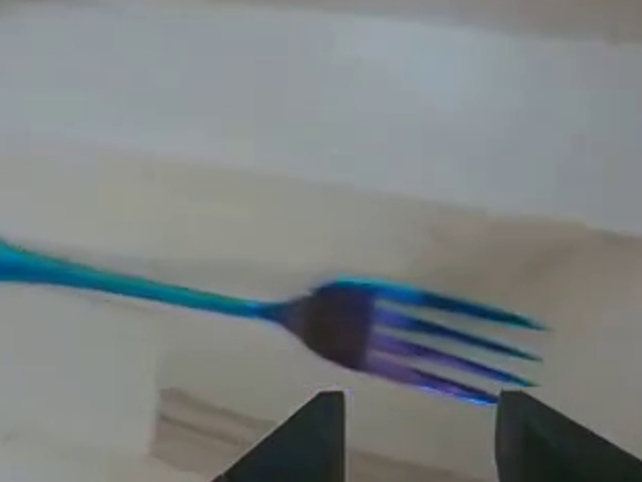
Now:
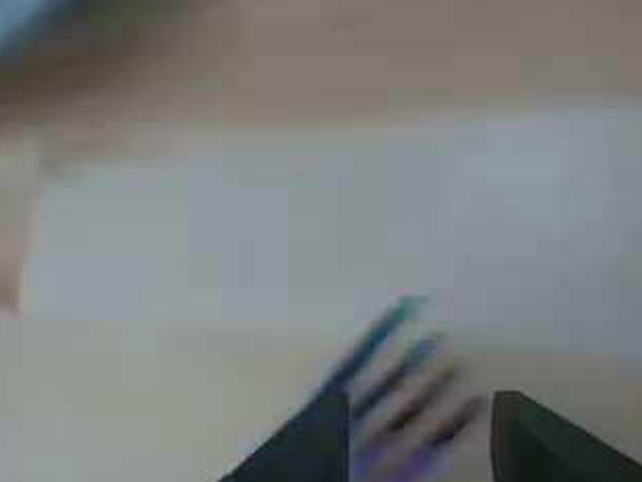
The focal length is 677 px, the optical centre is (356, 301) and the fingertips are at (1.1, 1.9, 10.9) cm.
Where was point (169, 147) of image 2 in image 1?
[95, 1]
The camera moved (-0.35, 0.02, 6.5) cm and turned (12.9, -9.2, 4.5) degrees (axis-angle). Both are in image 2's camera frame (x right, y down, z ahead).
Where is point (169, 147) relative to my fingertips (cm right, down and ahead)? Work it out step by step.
Same point in image 1: (95, 1)
Lens distortion: small
Without the rotation = (95, 1) rotated by (-12.9, 9.2, -4.5) degrees = (212, 193)
Shift in y = 193 - 147 = 46 px
Pixels from centre = 193 - 301 = -108 px
Depth = (focal length × move down - pixels from centre × move ahead) / shift = (677 × 0.02 - (-108) × 6.5) / 46 = (13.54 - (-702)) / 46 = 715.54 / 46 = 15.6 cm
Right of the camera = (x - centre x) × depth / focal length = (169 - 356) × 15.6 / 677 = -4.3 cm
Down from the camera = (y - centre y) × depth / focal length = (147 - 301) × 15.6 / 677 = -3.5 cm
From the fingertips = (right, down, depth) - fingertips = (-4.3, -3.5, 15.6) - (1.1, 1.9, 10.9) = (-5.4, -5.4, 4.7) cm
Between the fingers? no
